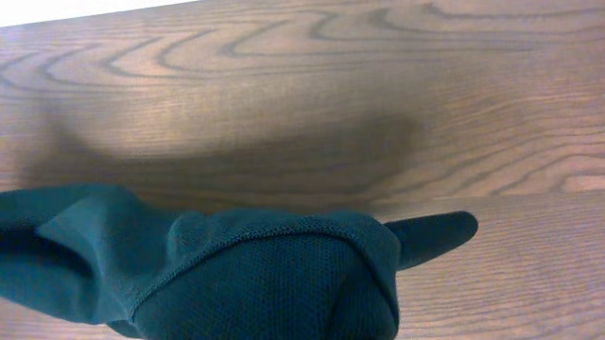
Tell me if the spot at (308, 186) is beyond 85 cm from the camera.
no
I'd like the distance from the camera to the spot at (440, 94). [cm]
approx. 40.4 cm
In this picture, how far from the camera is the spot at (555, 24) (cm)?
approx. 41.2 cm
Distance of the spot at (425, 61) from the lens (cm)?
approx. 41.9 cm
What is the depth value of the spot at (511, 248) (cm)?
approx. 34.5 cm
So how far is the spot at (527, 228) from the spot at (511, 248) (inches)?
approx. 1.2 in
